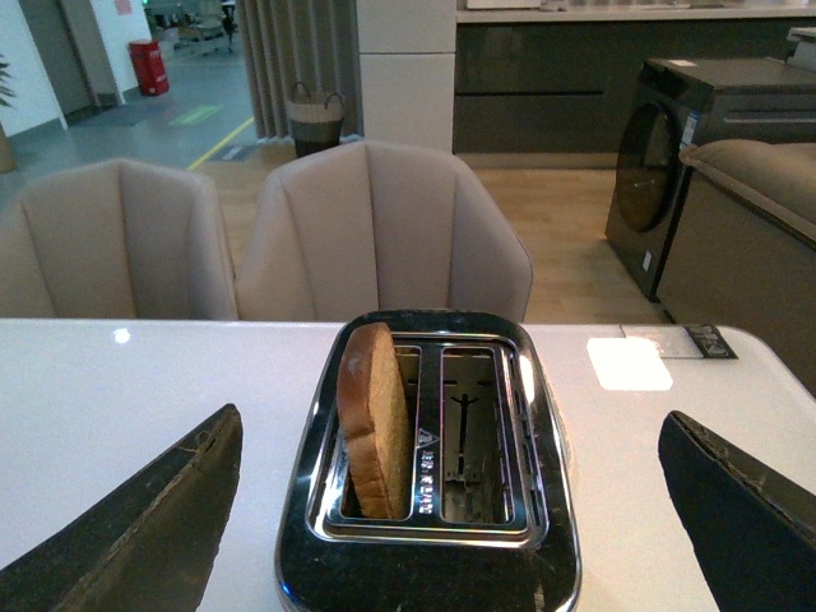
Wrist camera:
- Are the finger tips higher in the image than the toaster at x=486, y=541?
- Yes.
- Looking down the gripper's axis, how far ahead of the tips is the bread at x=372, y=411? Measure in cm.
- Looking down the gripper's axis, the fingertips are behind the bread at x=372, y=411 by 13.9 centimetres.
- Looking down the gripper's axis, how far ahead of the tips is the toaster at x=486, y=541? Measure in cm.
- Looking down the gripper's axis, the fingertips are behind the toaster at x=486, y=541 by 7.8 centimetres.
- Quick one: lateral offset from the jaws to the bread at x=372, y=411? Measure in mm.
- The horizontal offset in the image from the tool tip to the bread at x=372, y=411 is 28 millimetres to the left.
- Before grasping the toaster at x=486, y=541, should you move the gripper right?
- yes
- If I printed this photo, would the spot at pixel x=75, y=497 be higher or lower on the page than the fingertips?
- The spot at pixel x=75, y=497 is lower in the photo.
